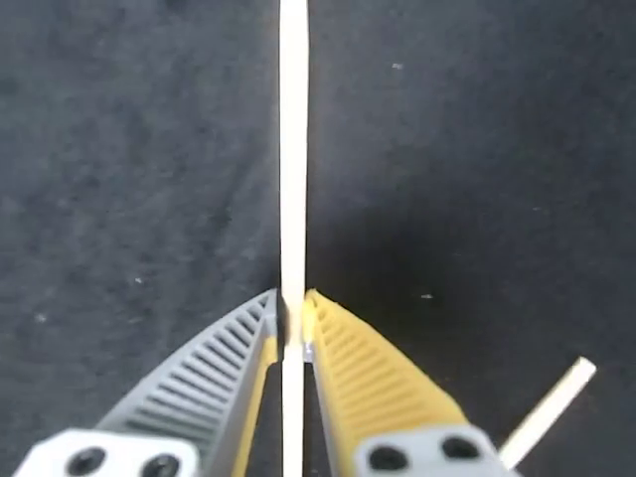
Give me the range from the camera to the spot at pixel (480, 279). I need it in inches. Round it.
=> Seen from the camera, the spot at pixel (480, 279) lies at a depth of 6 in.
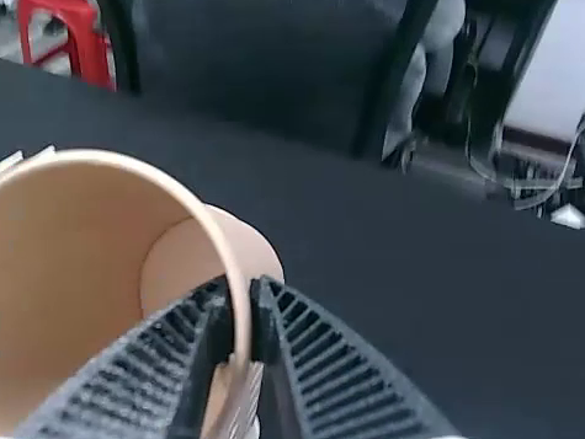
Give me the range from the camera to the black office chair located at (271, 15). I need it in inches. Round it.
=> Seen from the camera, the black office chair located at (271, 15) lies at a depth of 26 in.
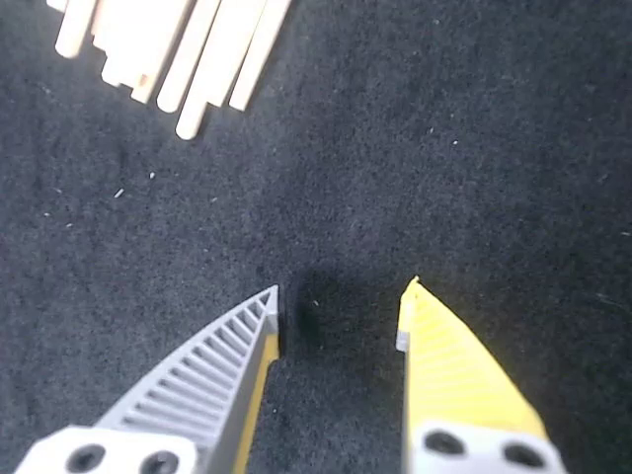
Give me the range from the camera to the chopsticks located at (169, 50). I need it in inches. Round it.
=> Seen from the camera, the chopsticks located at (169, 50) lies at a depth of 5 in.
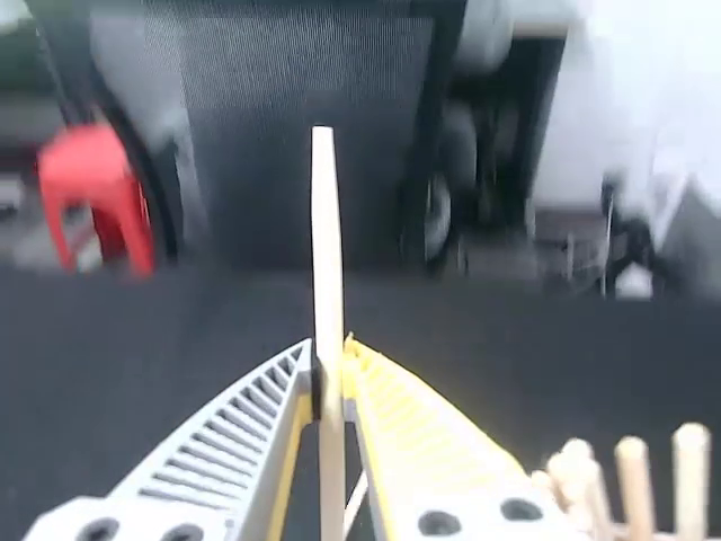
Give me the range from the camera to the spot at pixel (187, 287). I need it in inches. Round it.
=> Seen from the camera, the spot at pixel (187, 287) lies at a depth of 18 in.
